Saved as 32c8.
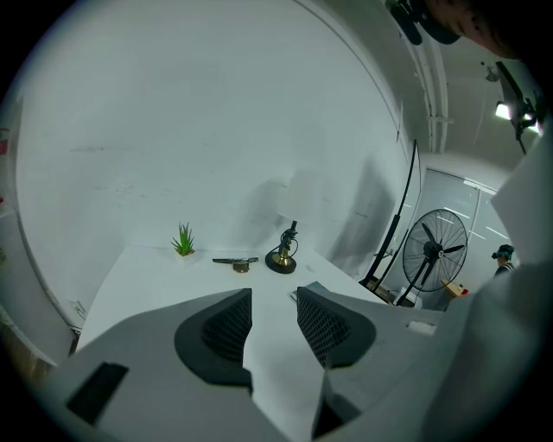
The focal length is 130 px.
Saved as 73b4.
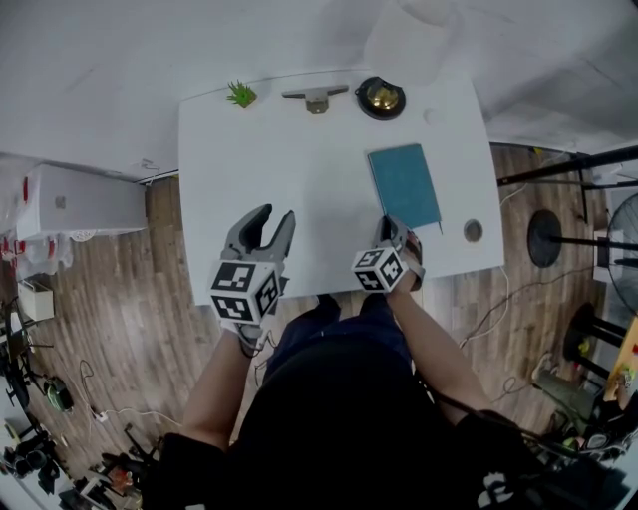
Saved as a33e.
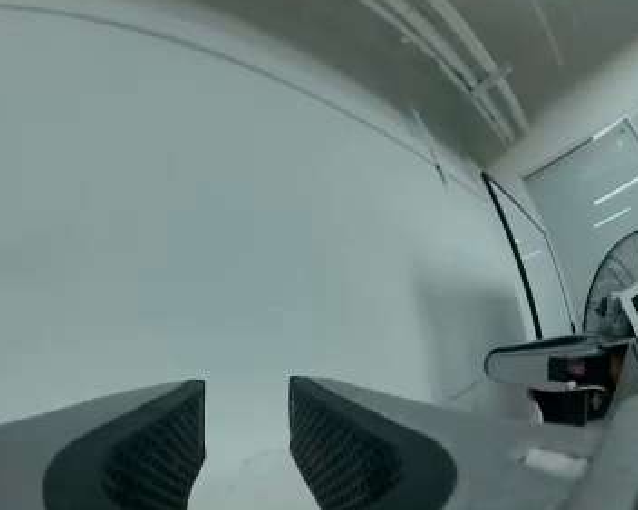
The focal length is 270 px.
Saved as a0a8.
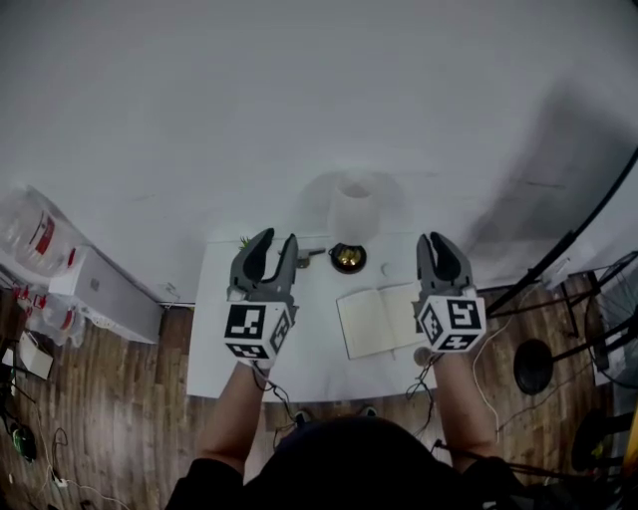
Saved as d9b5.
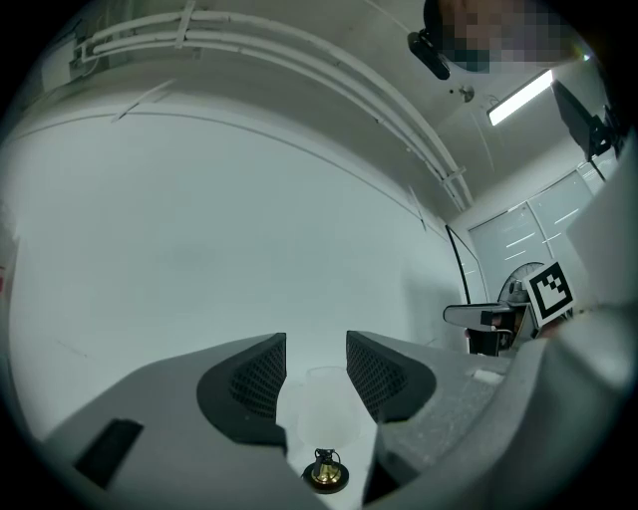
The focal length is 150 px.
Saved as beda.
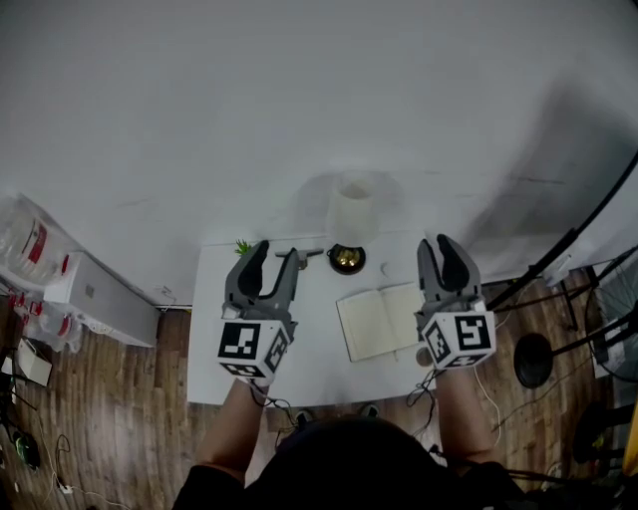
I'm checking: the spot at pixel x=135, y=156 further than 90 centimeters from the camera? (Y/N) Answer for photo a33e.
N.
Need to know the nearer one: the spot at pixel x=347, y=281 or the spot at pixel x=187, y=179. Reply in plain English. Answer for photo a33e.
The spot at pixel x=187, y=179.
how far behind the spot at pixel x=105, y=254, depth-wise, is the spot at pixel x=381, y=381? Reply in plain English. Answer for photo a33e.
The spot at pixel x=381, y=381 is farther by 29.9 centimeters.
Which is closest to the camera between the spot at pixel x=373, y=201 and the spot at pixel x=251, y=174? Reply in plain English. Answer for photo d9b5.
Closer: the spot at pixel x=251, y=174
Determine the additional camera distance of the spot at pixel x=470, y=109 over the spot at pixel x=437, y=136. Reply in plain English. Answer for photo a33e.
The spot at pixel x=470, y=109 sits 47.1 centimeters further back.
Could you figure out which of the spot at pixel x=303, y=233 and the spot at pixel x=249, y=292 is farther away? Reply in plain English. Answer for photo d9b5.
The spot at pixel x=303, y=233 is the more distant one.
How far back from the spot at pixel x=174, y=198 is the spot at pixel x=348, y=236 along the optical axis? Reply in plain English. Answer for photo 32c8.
It's 64.5 centimeters deeper.
